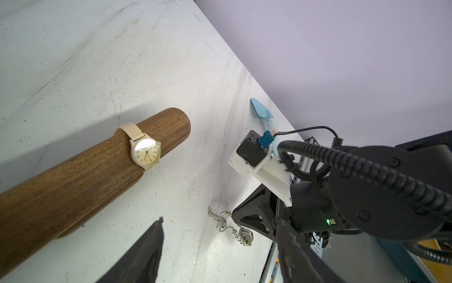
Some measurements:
With two side-by-side cameras at this spot, which would have the bigger pixel offset between views: the pocket watch near 244,236 or the cream watch near 145,153?
[1] the cream watch [2] the pocket watch
[1] the cream watch

Listing them left to right as the camera sees them, which should I name first, the pocket watch near 244,236 or the cream watch near 145,153?
[1] the cream watch [2] the pocket watch
[1] the cream watch

In a depth map where nearer surfaces are rendered brighter, which of the pocket watch near 244,236 or the cream watch near 145,153 would appear brighter?
[1] the pocket watch [2] the cream watch
[2] the cream watch

If the pocket watch near 244,236 slid into the cream watch near 145,153, which way would the cream watch near 145,153 get knocked from the camera's view, right or left?
[1] right [2] left
[2] left

